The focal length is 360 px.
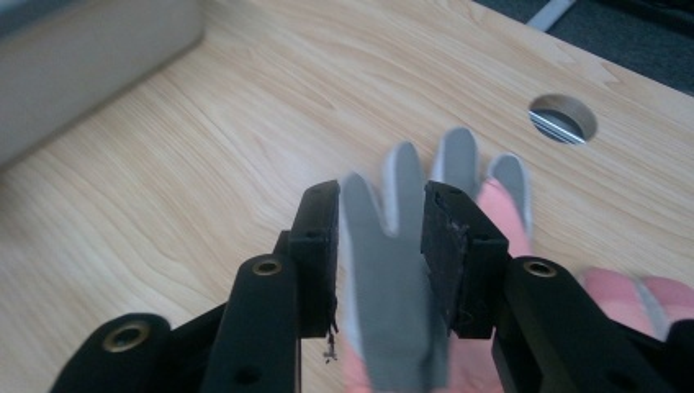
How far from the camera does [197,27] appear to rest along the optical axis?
0.299 metres

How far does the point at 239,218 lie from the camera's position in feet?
0.749

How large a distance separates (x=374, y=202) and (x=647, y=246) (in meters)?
0.173

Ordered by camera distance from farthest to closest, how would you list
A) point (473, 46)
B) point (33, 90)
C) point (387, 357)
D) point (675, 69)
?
point (675, 69)
point (473, 46)
point (33, 90)
point (387, 357)

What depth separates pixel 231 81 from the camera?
0.947 ft

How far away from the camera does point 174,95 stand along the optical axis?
28.1cm

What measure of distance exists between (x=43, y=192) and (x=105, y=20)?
0.404 feet

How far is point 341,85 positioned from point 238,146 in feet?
0.313

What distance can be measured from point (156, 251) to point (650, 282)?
0.923 ft

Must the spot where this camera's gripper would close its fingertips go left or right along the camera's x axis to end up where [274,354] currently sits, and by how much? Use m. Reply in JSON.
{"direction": "left", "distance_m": 0.019}

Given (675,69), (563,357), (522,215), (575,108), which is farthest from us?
(675,69)

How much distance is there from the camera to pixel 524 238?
0.556ft

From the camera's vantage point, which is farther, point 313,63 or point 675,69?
point 675,69

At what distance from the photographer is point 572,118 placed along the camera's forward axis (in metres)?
0.268

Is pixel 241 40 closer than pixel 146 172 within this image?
No

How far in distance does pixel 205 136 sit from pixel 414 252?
0.174 metres

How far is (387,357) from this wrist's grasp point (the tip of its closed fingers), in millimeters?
81

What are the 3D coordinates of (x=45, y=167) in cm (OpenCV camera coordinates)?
(-21.2, -2.0, 24.8)

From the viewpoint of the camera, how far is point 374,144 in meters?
0.256

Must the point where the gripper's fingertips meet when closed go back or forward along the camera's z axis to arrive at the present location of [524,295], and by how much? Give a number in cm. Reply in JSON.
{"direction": "back", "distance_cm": 4.8}

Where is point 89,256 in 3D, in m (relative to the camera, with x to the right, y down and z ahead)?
(-0.158, 0.037, 0.217)

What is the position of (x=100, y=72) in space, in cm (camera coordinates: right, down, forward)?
(-17.9, -9.0, 25.7)

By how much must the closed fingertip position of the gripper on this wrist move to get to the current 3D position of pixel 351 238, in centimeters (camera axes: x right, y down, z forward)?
(-0.6, 1.7, 8.3)

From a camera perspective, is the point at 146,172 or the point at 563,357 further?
the point at 146,172

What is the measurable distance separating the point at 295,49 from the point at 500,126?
0.180 metres

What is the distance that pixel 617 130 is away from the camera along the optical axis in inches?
10.34

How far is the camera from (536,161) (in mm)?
249
